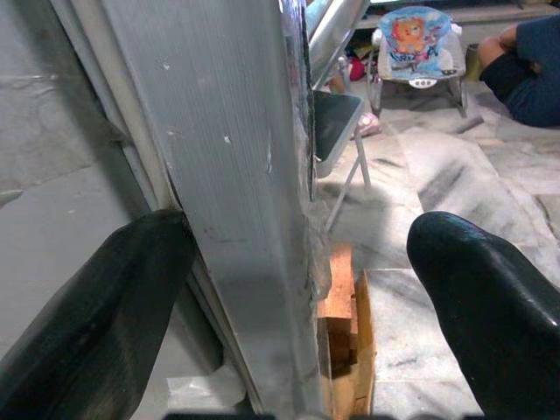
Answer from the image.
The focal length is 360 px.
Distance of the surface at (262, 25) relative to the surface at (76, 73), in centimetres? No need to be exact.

4 centimetres or so.

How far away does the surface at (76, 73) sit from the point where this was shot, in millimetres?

Roughly 73 millimetres from the viewpoint.

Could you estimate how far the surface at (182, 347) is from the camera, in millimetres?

The surface at (182, 347) sits about 136 millimetres away.

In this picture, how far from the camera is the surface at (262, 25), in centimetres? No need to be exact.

Its depth is about 7 centimetres.

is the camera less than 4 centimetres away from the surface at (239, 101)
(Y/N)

N

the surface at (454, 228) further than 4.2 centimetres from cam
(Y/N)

Y

